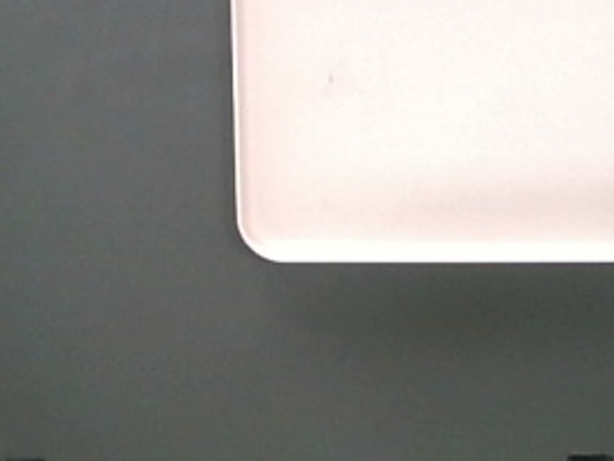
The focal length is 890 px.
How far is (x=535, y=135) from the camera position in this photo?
530 mm

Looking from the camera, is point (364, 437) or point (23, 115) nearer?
point (23, 115)

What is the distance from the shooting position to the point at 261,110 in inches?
20.77

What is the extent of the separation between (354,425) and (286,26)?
0.881 ft

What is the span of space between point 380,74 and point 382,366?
19.3 cm

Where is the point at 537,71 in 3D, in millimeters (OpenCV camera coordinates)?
(138, -95, 516)

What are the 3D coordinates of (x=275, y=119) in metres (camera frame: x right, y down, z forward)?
(-0.018, -0.067, 0.529)

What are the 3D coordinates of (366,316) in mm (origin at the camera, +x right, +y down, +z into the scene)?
(39, 54, 574)

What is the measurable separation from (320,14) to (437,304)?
0.199 metres

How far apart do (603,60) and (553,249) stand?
0.123m

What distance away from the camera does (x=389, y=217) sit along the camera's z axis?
1.806 ft

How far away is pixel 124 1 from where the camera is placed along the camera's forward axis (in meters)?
0.506

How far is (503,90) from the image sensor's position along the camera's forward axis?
0.521 metres

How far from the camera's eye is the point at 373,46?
0.513 m

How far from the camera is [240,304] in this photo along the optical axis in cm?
57.1

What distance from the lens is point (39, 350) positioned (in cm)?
58.4

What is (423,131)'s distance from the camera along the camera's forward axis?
530 millimetres

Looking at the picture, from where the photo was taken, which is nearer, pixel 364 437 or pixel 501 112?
pixel 501 112

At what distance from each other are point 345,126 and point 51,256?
200mm

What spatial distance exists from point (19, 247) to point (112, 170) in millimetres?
79
